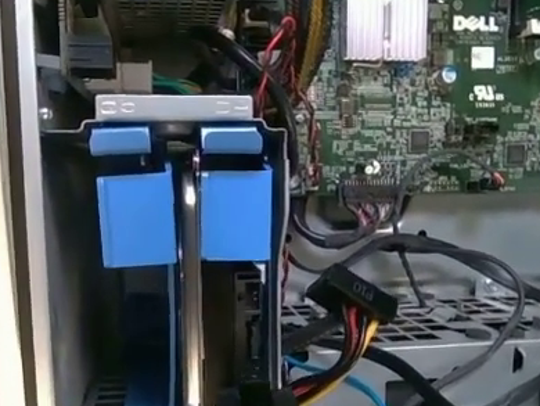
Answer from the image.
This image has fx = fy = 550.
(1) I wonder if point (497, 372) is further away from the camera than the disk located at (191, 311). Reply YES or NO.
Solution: YES
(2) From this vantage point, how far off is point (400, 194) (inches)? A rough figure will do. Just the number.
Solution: 12
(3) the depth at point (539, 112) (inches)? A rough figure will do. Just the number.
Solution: 13
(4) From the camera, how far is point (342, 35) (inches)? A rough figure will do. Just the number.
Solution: 12
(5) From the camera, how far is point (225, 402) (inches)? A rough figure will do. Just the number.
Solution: 6
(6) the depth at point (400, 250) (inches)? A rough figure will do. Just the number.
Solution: 12
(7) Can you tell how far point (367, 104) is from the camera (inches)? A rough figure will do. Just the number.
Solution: 12
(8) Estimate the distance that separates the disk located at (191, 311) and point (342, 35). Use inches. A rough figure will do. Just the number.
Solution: 8
